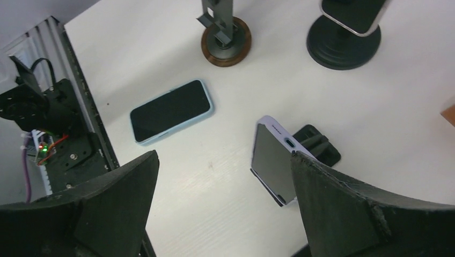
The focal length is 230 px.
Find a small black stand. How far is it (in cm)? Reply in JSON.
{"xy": [313, 140], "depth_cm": 30.8}
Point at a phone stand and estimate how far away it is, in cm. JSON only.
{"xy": [342, 51], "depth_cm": 36.5}
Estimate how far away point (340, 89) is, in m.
0.363
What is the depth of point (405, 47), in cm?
35.9
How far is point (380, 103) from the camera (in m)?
0.343
